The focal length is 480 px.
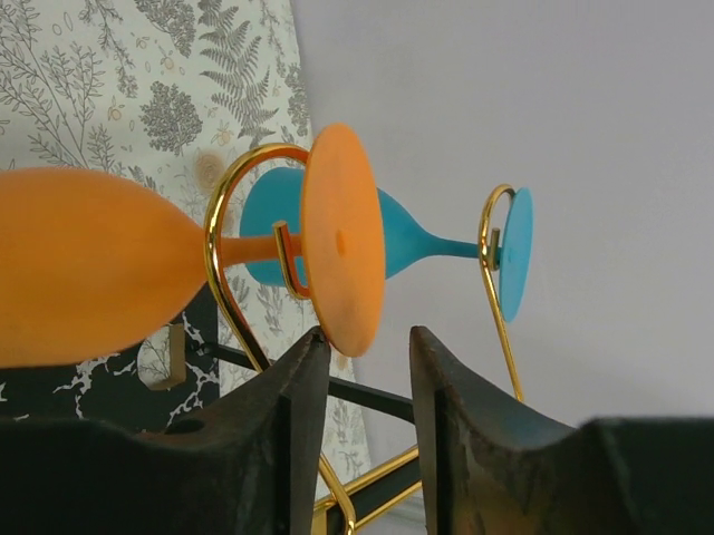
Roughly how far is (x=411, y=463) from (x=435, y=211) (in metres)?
0.39

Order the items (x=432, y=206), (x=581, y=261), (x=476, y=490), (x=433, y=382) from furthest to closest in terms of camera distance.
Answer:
(x=432, y=206), (x=581, y=261), (x=433, y=382), (x=476, y=490)

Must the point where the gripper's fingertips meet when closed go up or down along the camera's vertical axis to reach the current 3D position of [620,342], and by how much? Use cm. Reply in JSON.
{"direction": "down", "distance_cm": 6.2}

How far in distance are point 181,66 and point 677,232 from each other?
48.0cm

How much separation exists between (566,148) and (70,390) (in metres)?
0.47

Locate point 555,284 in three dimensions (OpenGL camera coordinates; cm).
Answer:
(21.9, -1.9, -52.5)

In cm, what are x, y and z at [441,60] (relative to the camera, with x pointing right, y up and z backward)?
(8.7, 21.3, -49.6)

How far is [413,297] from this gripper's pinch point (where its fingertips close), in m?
0.47

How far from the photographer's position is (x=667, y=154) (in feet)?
1.42

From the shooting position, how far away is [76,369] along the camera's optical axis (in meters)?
0.33

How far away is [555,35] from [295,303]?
38.7 cm

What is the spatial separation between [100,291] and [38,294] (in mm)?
20

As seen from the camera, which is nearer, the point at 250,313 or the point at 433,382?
the point at 433,382

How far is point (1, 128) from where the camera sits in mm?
300

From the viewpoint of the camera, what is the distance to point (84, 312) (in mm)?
177

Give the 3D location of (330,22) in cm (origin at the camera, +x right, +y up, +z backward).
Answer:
(-2.9, 27.2, -53.8)

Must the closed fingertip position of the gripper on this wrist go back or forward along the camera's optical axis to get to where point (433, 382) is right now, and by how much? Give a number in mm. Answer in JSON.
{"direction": "back", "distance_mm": 48}

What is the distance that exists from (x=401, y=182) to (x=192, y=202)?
0.24 metres

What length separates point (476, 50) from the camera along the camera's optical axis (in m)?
0.48

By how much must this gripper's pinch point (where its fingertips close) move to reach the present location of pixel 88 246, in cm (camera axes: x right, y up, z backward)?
(-10.0, 2.7, -2.6)

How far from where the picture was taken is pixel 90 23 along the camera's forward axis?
0.35 m

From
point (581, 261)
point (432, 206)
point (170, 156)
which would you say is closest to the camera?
point (170, 156)

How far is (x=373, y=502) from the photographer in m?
0.19

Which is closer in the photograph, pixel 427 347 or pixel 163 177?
pixel 427 347

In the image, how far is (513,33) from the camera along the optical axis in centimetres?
45.5

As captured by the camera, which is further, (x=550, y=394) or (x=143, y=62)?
(x=550, y=394)

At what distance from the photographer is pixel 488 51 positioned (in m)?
0.47
